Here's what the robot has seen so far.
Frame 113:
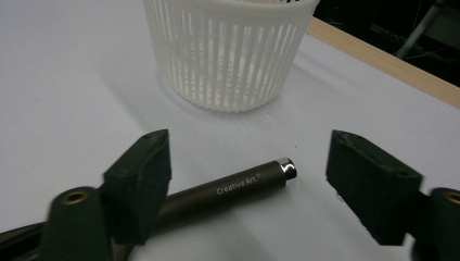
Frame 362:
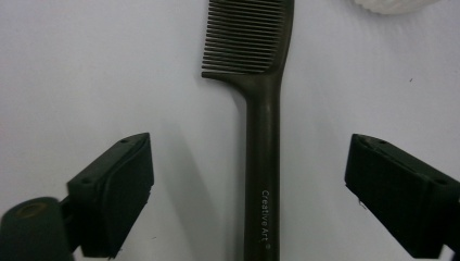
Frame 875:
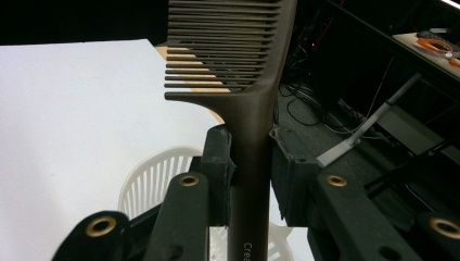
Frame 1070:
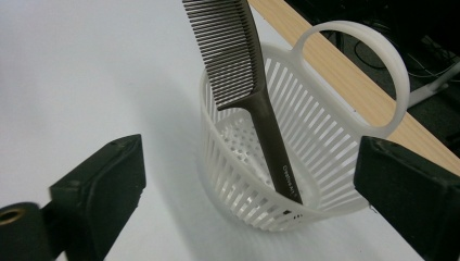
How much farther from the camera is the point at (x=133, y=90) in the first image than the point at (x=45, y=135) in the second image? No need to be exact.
0.10 meters
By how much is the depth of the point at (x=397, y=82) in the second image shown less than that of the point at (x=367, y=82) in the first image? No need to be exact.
0.09 meters
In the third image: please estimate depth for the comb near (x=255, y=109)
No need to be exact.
0.09 meters
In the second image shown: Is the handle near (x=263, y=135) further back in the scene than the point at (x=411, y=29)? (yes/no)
no
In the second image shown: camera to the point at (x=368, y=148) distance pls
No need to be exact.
0.08 meters
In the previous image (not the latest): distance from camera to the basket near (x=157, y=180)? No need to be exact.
0.21 meters
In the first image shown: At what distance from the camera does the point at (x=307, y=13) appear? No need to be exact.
0.15 meters
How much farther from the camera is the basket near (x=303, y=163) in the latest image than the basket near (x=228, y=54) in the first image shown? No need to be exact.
0.07 meters
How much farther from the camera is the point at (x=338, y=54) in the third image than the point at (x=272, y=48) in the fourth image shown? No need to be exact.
1.33 meters
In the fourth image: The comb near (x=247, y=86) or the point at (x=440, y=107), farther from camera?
the point at (x=440, y=107)
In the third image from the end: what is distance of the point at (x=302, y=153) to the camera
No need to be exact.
0.15 meters
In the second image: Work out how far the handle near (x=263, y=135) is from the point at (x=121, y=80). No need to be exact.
0.08 meters
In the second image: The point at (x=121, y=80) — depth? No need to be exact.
0.13 meters
